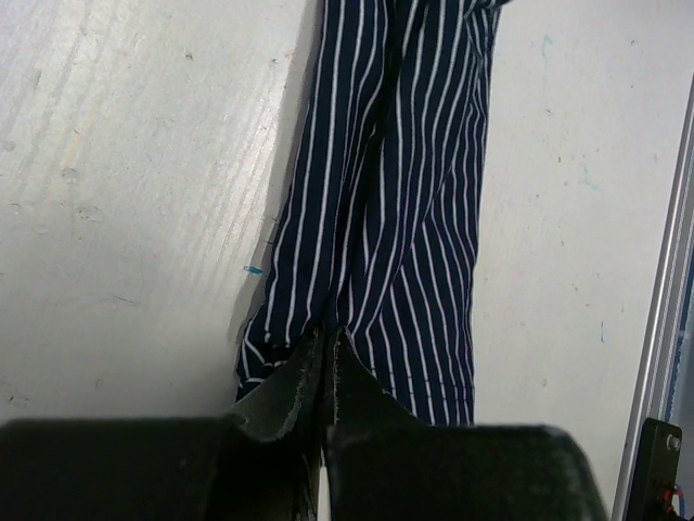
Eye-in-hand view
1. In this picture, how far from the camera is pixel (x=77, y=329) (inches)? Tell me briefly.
4.3 inches, roughly.
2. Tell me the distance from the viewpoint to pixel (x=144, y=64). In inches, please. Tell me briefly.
Depth: 4.6 inches.
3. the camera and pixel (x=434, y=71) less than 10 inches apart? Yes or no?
Yes.
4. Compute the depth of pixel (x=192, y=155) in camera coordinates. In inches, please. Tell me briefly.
Its depth is about 4.9 inches.
